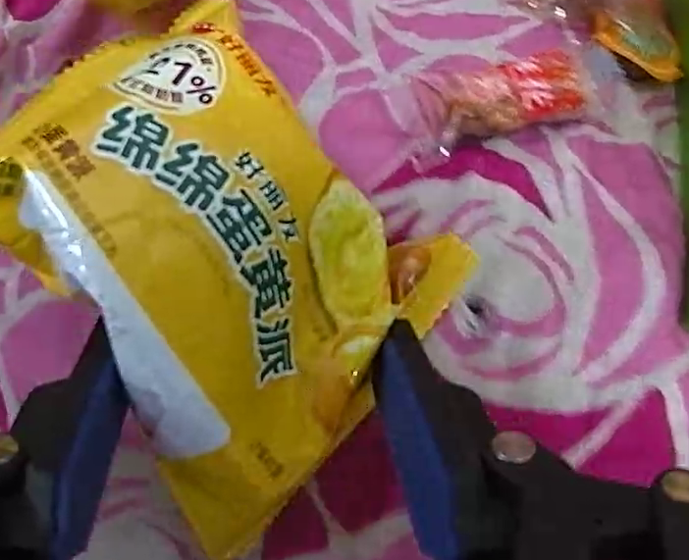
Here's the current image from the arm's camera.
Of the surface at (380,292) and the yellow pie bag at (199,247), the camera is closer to the yellow pie bag at (199,247).
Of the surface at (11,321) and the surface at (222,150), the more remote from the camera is the surface at (11,321).
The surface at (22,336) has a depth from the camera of 0.149 metres.
